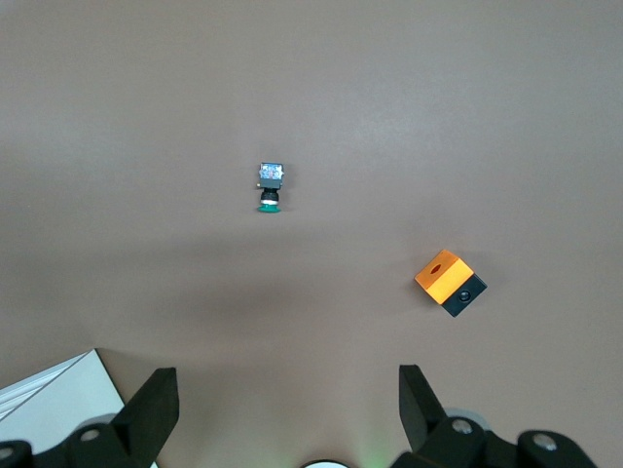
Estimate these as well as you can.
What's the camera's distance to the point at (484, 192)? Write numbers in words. sixty-two centimetres
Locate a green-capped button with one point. (270, 187)
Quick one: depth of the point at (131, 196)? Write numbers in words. sixty-four centimetres
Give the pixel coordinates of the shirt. not in the image
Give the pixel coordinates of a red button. no red button in view
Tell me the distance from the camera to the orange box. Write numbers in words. fifty-seven centimetres
